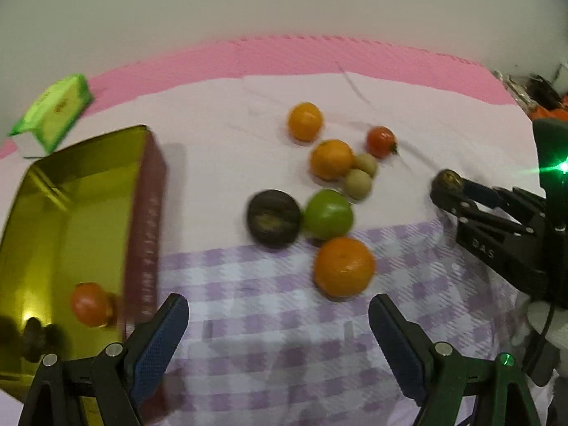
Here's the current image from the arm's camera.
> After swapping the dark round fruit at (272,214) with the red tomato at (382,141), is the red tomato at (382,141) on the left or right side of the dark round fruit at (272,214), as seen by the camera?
left
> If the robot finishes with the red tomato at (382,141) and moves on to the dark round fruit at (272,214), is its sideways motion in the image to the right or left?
left
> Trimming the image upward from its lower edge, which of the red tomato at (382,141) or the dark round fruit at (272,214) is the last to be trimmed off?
the red tomato
